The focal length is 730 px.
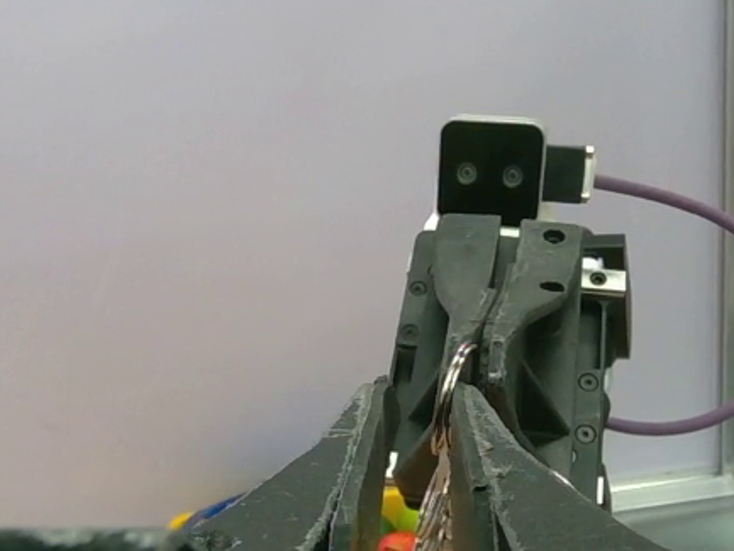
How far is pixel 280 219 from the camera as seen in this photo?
2.679 ft

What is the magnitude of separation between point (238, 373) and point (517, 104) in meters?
0.45

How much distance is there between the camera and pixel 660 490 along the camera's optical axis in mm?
882

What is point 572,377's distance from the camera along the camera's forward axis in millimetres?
228

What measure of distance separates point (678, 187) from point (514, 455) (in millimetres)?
755

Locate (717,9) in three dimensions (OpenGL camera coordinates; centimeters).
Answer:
(35.0, 26.5, -71.5)

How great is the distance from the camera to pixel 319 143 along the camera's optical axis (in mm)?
785

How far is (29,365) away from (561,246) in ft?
2.64

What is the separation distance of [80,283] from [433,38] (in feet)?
1.56

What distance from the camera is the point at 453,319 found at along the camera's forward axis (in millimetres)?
220

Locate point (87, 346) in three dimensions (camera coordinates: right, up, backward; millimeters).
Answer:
(-326, -85, -882)

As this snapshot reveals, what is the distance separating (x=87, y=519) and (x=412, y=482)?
0.89 m

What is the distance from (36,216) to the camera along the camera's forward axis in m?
0.83

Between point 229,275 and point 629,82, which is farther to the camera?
point 229,275

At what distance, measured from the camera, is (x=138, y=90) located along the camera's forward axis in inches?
30.52

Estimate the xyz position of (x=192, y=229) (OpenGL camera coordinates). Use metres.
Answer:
(-0.190, 0.049, -0.825)

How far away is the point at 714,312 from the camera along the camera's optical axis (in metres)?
0.82

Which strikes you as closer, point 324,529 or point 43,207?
point 324,529

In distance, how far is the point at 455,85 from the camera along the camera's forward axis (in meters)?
0.76

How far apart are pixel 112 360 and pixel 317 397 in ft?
0.81

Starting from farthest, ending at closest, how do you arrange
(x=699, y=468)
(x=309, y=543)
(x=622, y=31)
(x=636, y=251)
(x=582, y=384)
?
(x=699, y=468) > (x=636, y=251) > (x=622, y=31) > (x=582, y=384) > (x=309, y=543)

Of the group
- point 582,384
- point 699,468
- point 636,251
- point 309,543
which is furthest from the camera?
point 699,468
